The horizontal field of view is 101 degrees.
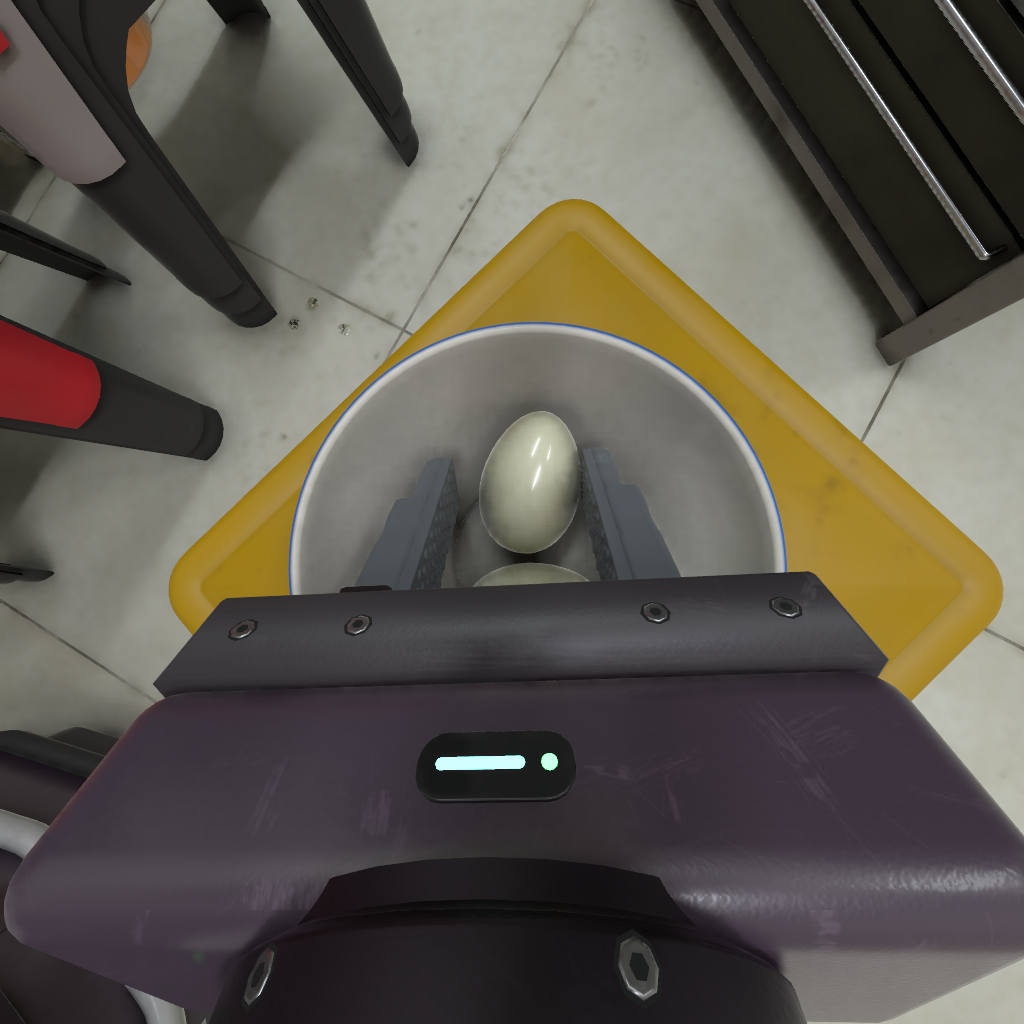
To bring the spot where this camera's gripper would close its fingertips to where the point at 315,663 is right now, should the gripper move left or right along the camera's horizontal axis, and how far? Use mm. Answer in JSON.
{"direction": "left", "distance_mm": 33}

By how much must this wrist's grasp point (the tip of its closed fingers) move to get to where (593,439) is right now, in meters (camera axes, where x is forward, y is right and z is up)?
(0.007, 0.030, 0.015)

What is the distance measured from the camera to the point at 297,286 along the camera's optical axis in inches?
19.71

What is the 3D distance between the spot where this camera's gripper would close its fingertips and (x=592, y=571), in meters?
0.06

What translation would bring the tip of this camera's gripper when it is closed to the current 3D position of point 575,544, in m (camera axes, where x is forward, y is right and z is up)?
(0.023, 0.025, -0.028)

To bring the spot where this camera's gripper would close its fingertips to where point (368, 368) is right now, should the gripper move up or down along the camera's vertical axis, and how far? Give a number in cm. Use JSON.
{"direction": "up", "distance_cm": 15.1}

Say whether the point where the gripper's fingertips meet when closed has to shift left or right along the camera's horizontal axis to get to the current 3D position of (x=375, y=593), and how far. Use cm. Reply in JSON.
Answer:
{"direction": "left", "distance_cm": 2.8}

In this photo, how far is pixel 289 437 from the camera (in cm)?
48.6

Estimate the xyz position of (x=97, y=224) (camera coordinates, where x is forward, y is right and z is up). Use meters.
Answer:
(0.524, -0.514, 0.356)

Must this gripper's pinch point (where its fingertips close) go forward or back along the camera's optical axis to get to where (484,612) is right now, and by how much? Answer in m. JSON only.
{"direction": "back", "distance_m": 0.090}

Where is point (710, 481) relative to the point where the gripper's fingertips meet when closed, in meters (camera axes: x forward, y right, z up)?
(-0.019, 0.065, -0.004)

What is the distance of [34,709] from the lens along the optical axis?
479mm

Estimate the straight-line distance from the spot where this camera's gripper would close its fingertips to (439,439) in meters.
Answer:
0.04

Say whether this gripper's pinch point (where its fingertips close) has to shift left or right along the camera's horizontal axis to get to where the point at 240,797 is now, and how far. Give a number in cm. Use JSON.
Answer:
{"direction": "left", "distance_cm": 3.5}

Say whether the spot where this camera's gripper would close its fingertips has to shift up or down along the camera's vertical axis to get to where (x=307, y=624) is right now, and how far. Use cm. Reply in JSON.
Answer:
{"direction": "down", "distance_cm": 3.4}

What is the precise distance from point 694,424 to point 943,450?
49.4 centimetres

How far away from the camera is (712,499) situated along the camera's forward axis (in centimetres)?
14.6

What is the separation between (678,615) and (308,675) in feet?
0.19

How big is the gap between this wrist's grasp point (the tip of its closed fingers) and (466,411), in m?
0.03

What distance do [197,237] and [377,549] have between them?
45.3 centimetres
